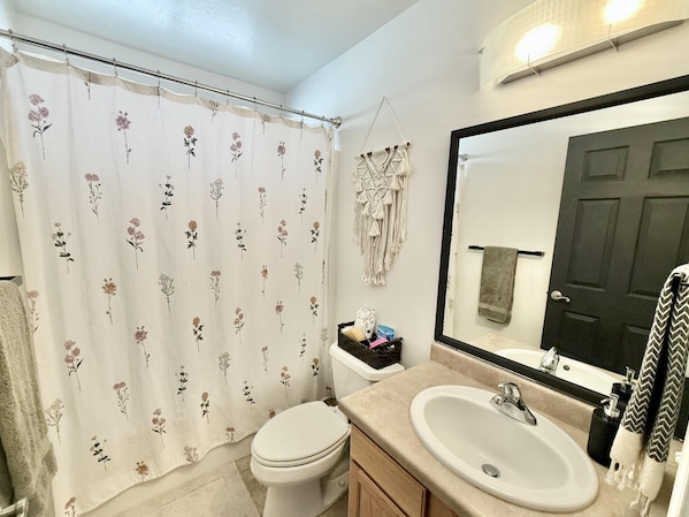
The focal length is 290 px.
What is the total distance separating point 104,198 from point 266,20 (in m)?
1.10

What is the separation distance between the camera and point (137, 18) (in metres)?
1.40

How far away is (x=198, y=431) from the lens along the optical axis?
1560 mm

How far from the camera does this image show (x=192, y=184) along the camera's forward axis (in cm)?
141

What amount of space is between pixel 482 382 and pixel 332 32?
5.82 feet

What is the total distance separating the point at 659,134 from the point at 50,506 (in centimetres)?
257

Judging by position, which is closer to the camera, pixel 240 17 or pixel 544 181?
pixel 544 181

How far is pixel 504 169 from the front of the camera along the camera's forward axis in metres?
1.12

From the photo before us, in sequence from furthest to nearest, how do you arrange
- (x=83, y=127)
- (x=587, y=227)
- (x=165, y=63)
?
1. (x=165, y=63)
2. (x=83, y=127)
3. (x=587, y=227)

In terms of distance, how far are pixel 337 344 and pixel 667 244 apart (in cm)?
134

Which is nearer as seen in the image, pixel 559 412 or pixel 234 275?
pixel 559 412

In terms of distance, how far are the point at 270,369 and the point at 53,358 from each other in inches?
39.0

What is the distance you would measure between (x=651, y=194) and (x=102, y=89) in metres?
1.93

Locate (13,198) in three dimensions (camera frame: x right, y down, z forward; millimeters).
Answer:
(-1197, -214, 1042)

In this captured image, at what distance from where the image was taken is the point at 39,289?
1107mm

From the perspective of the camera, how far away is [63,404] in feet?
3.96

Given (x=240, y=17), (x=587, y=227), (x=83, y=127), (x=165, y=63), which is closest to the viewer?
(x=587, y=227)

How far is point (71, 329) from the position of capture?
1.20 m

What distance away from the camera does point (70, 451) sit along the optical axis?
1250 millimetres

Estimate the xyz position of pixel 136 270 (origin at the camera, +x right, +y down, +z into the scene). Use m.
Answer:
(-0.95, 0.05, 1.31)

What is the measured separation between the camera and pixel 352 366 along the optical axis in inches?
57.4

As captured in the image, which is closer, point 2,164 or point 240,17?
point 2,164

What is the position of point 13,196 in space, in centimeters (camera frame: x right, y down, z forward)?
(-120, -22, 104)
